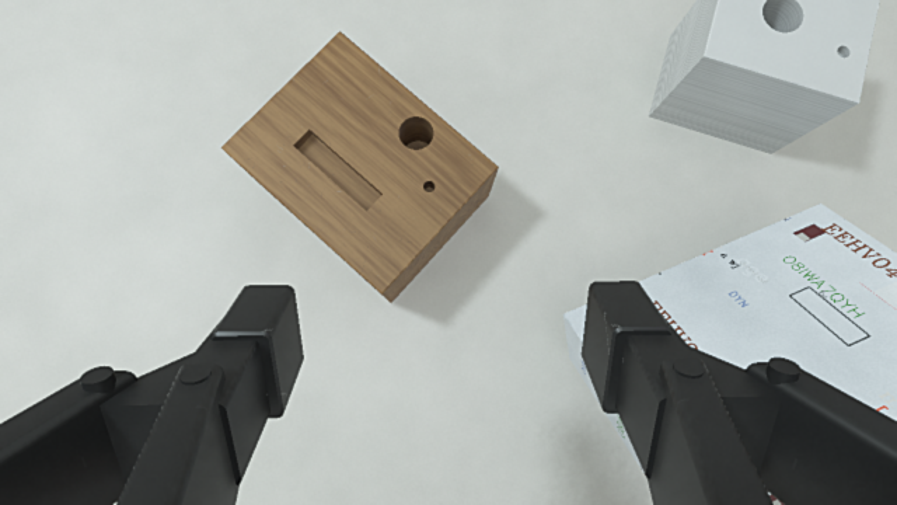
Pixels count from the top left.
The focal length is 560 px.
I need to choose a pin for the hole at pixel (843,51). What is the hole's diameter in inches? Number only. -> 0.2
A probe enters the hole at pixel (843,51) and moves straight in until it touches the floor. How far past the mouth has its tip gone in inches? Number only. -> 0.2
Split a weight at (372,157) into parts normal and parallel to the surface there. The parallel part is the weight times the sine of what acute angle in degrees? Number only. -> 0
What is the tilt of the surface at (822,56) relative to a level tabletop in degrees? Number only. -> 0
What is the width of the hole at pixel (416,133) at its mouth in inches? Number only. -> 0.6
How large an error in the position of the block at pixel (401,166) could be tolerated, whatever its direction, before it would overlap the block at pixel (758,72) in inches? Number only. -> 3.8
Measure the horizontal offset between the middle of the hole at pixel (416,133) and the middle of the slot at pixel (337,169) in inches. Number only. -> 1.5
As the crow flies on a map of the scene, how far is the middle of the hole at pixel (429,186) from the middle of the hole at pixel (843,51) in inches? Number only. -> 7.3
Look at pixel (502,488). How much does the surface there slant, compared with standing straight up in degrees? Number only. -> 90
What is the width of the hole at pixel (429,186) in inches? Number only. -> 0.2
